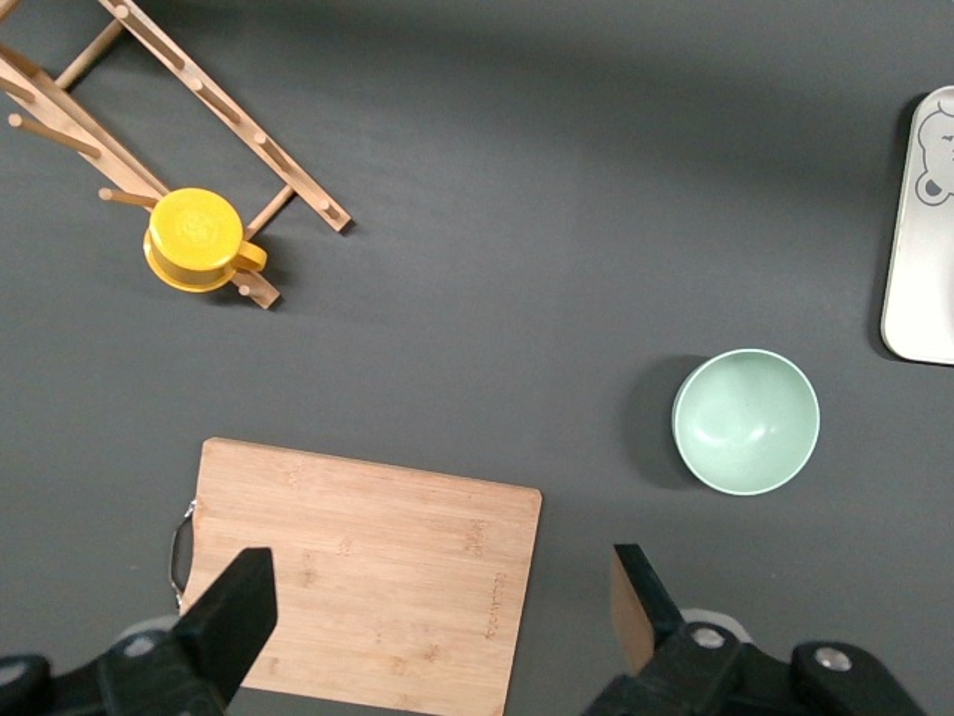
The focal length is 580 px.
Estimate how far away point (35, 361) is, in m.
0.559
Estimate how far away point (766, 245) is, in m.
0.571
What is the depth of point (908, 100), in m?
0.567
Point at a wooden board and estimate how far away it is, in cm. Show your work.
Pixel: (403, 566)
Edge pixels: (194, 556), (521, 608)
Apparent span = sqrt((521 - 194)^2 + (608 - 556)^2) = 331 px
Actual span ≈ 32.6 cm
Distance from the camera = focal length * actual span / apparent span = 580 * 32.6 / 331 = 57.1 cm
